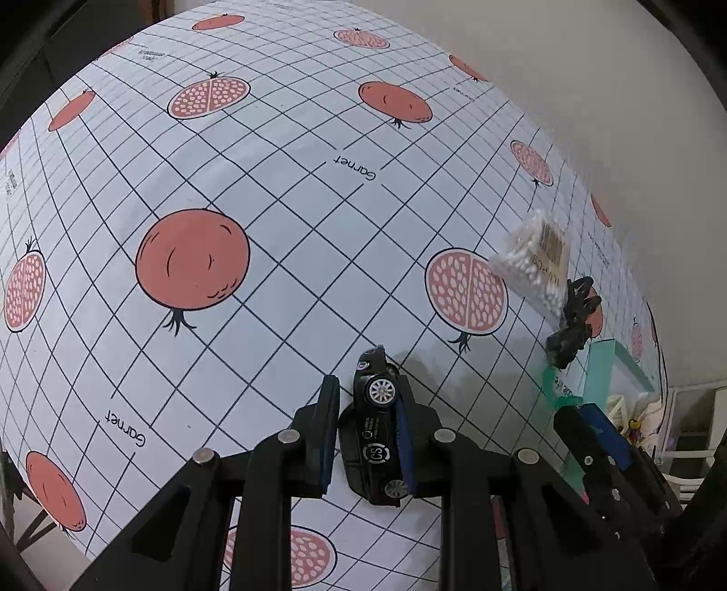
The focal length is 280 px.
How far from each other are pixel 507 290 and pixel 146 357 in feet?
0.766

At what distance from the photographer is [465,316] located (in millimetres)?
169

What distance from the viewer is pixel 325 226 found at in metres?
0.151

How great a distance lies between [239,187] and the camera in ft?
0.458

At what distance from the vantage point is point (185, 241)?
124 millimetres

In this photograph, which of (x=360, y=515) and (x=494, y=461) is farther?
(x=360, y=515)

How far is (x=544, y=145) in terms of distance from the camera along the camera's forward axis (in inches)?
11.21

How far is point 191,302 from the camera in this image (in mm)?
120

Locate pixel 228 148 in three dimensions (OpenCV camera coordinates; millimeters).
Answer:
(-86, -99, 142)

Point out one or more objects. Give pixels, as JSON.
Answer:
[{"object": "black toy car", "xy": [375, 432]}]

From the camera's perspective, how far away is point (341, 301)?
145 mm

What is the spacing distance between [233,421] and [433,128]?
0.259 m

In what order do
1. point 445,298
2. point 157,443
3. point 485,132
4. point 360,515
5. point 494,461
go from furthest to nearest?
point 485,132 > point 445,298 > point 360,515 > point 157,443 > point 494,461

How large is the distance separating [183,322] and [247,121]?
14.0cm

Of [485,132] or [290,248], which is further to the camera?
[485,132]

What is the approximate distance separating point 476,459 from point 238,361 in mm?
110

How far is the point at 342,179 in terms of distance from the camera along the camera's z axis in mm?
161

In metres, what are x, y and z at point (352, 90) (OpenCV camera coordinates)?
(-0.010, -0.181, 0.184)
